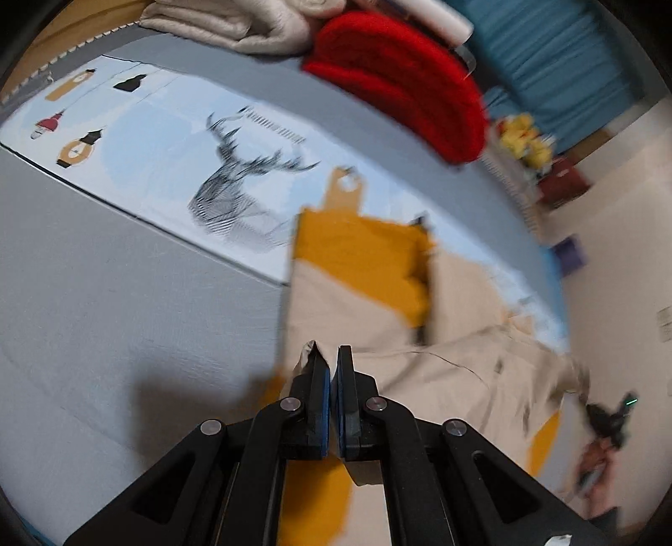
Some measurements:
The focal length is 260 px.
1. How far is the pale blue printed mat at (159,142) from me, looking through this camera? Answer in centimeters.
The camera is 23.5 centimeters from the pale blue printed mat at (159,142).
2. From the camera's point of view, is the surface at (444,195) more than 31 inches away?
no
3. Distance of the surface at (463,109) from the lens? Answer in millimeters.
Approximately 485 millimeters.
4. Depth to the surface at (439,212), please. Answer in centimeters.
Its depth is about 49.9 centimeters.
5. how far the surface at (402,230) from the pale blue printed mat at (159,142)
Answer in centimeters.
Close to 34.8 centimeters.
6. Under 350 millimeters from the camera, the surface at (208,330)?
yes
